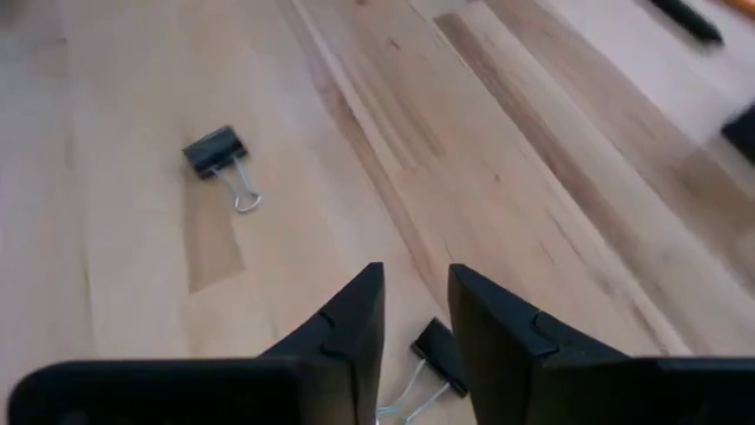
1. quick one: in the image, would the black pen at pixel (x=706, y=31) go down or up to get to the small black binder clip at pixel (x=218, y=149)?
down
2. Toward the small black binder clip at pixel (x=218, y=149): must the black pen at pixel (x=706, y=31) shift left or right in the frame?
left
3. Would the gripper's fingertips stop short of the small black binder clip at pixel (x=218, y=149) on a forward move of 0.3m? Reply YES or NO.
NO
